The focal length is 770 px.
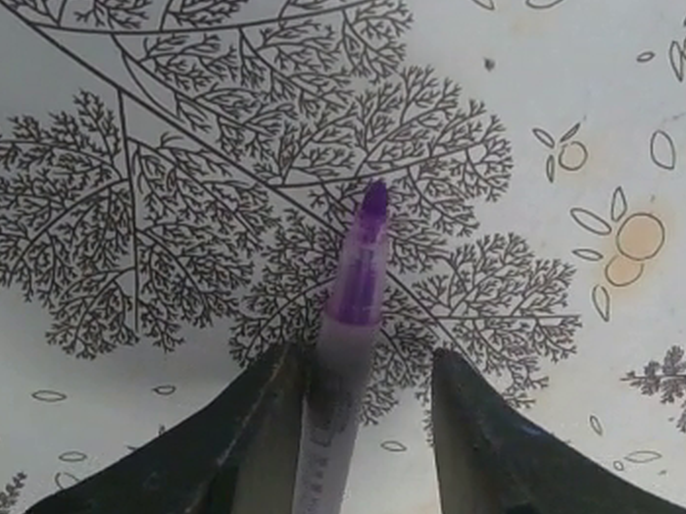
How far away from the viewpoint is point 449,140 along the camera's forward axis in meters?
0.135

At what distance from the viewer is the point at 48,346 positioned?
0.142 m

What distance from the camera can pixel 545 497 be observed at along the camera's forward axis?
0.076 m

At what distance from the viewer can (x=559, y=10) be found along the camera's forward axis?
12.7 centimetres

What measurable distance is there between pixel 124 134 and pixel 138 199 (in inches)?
0.45

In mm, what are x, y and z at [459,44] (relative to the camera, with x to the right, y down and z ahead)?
(19, -35, 128)

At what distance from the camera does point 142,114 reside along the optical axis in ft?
0.411

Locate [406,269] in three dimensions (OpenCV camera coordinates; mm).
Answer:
(12, 2, 146)

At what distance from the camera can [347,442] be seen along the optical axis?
159 millimetres

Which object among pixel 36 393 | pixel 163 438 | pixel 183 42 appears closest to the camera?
pixel 163 438

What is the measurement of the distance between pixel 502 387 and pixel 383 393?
26 millimetres

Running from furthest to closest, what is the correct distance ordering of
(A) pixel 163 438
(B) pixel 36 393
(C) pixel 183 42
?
(B) pixel 36 393 > (C) pixel 183 42 > (A) pixel 163 438

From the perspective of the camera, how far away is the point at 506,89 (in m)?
0.132

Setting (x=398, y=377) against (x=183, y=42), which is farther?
(x=398, y=377)

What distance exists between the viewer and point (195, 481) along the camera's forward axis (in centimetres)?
8.3

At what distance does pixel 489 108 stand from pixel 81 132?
0.223ft

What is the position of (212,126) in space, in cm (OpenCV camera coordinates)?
(-2.1, -2.1, 12.8)

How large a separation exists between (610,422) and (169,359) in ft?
0.325

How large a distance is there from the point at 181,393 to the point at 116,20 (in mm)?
71

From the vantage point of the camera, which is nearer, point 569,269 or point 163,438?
point 163,438

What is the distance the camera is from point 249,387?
119mm

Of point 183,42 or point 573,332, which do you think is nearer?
point 183,42
